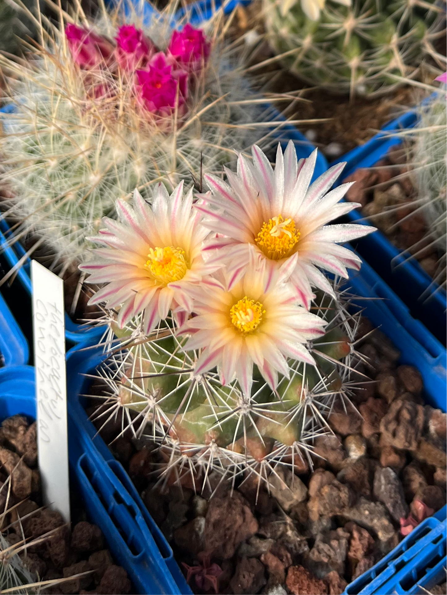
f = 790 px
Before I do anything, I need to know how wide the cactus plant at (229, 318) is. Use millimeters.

85

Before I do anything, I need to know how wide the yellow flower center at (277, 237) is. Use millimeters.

11

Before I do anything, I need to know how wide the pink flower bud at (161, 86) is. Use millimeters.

16

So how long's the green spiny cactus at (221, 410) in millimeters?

71

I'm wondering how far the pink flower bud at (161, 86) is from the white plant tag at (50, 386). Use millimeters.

100

